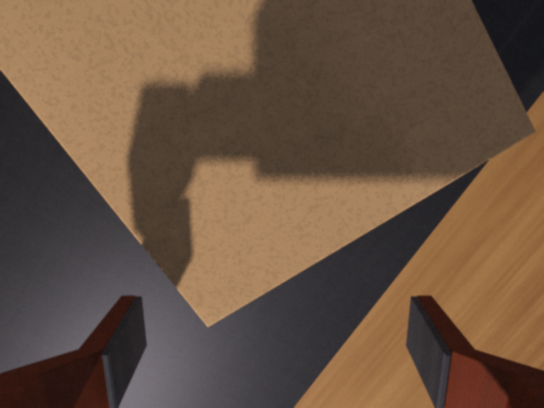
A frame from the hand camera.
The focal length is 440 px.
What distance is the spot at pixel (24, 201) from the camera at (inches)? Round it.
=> 8 in.
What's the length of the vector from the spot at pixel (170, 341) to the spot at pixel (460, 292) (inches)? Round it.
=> 6 in.
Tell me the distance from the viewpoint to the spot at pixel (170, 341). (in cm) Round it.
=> 22 cm.
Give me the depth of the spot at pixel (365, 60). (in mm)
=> 119 mm.
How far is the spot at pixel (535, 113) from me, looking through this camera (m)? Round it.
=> 0.18 m.
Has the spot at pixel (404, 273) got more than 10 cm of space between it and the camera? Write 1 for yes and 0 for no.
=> 1
